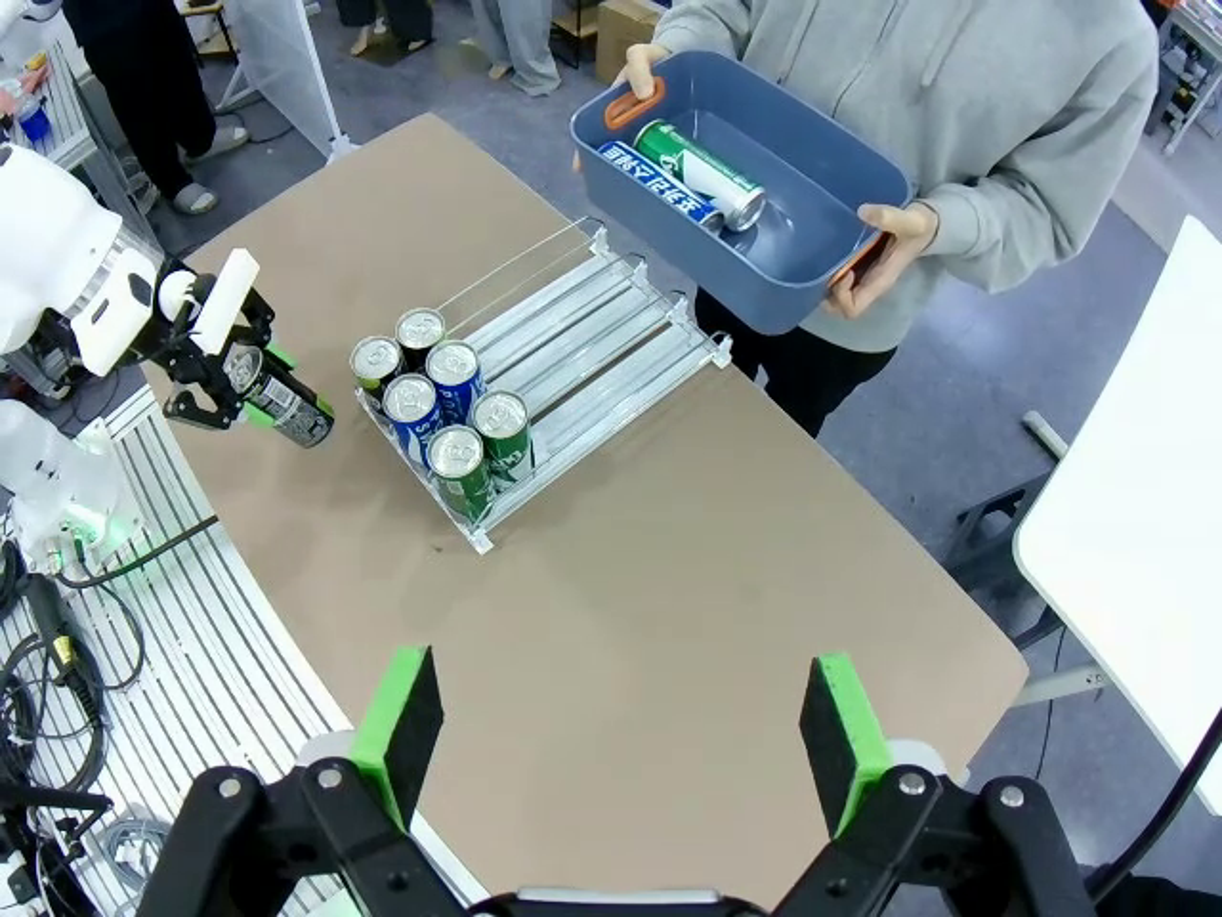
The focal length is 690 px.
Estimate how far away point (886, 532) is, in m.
0.744
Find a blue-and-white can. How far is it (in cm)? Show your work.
Location: (409, 402)
Endpoints: (396, 430), (440, 408)
Span in pixels = sqrt((440 - 396)^2 + (430 - 408)^2) = 49 px
Real span: about 4.7 cm
Depth = focal length * real span / span in pixels = 690 * 4.7 / 49 = 66.2 cm
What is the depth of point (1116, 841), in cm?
138.2
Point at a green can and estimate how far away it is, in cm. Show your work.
Location: (499, 415)
Endpoints: (486, 444), (529, 428)
Span in pixels = sqrt((529 - 486)^2 + (444 - 428)^2) = 46 px
Real span: about 4.2 cm
Depth = focal length * real span / span in pixels = 690 * 4.2 / 46 = 63.0 cm
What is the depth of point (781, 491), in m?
0.757
